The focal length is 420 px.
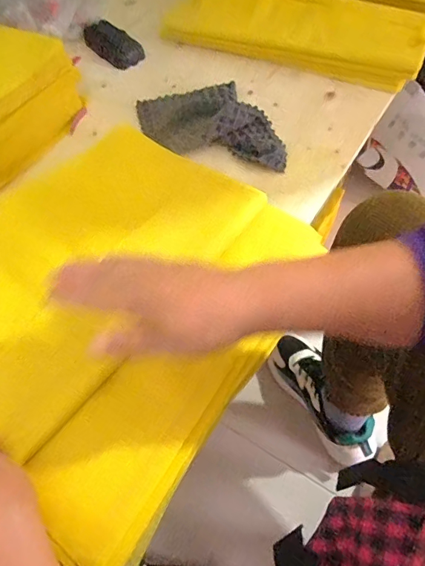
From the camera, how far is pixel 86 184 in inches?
19.39

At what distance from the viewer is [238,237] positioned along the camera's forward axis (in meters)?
0.43

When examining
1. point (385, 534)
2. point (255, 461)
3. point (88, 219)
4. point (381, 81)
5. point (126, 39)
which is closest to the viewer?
point (385, 534)

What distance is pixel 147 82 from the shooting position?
0.62m

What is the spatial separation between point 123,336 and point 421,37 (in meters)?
0.59

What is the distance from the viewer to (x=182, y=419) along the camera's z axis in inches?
13.54

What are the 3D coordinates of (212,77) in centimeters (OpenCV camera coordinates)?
(0.0, -29.6, 59.8)

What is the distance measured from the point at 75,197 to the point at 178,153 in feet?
0.44

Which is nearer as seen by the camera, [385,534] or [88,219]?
[385,534]

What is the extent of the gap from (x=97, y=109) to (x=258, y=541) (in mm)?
718

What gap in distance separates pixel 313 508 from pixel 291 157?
0.57 m

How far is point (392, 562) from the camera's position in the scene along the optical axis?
0.24 m

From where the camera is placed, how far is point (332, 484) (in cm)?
71.1

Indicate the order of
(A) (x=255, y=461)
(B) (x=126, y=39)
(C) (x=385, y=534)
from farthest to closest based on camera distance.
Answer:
(A) (x=255, y=461) > (B) (x=126, y=39) > (C) (x=385, y=534)

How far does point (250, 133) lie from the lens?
526 mm

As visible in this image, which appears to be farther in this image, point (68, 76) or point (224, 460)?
point (224, 460)

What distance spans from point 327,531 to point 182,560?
1.452ft

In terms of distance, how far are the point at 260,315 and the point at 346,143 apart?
13.41 inches

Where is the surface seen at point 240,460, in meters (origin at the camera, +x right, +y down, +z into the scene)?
(0.051, 0.320, 0.747)

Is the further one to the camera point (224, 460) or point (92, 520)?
point (224, 460)

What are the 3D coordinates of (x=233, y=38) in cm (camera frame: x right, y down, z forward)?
(3.1, -36.5, 61.8)

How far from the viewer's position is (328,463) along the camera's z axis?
0.72 metres

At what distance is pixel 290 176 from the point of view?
510 mm
